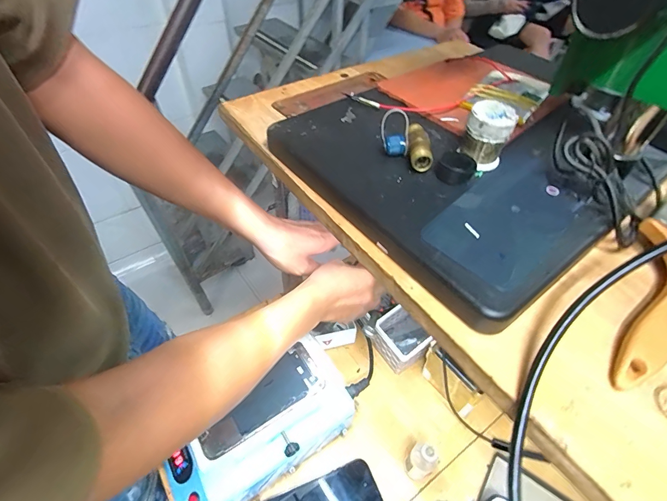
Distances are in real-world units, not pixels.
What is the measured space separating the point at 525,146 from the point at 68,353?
0.421 meters

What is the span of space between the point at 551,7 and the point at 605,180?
2523 millimetres

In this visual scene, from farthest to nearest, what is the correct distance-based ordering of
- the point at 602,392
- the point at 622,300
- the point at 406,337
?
the point at 406,337 → the point at 622,300 → the point at 602,392

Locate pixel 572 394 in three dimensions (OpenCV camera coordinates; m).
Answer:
(0.130, 0.078, 0.199)

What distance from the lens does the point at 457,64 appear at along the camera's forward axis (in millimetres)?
420

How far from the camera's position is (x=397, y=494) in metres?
0.487

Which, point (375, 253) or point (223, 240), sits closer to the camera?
point (375, 253)

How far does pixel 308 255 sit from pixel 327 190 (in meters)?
0.202

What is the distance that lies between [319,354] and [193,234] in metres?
1.124

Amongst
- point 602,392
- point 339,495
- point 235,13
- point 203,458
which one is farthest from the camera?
point 235,13

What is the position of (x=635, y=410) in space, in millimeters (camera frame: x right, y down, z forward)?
(161, 85, 195)

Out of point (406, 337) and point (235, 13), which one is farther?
point (235, 13)

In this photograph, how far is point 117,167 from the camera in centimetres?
38.8

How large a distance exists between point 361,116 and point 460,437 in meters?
0.485

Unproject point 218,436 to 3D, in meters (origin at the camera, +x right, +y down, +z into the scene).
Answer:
(-0.132, 0.214, 0.420)

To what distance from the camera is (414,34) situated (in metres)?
1.618

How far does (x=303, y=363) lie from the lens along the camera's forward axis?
0.481 meters

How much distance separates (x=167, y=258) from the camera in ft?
5.063

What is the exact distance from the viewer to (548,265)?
0.234 metres

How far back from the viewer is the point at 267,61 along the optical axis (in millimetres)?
1522

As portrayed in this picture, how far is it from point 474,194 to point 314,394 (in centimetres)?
31.1

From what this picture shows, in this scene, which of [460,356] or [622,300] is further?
[622,300]

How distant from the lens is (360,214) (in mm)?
272
